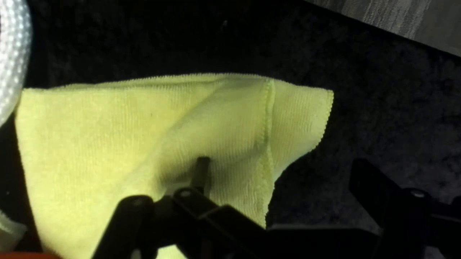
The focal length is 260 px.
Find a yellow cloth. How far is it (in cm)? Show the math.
Pixel: (108, 122)
Edges: (25, 177), (312, 149)
Size in pixels = sqrt((312 - 25)^2 + (177 - 149)^2) = 288 px
Actual size ≈ 17.9 cm
Depth = focal length * actual size / size in pixels = 260 * 17.9 / 288 = 16.2 cm
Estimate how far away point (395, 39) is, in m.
0.190
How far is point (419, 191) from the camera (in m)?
0.116
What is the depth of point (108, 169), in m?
0.164
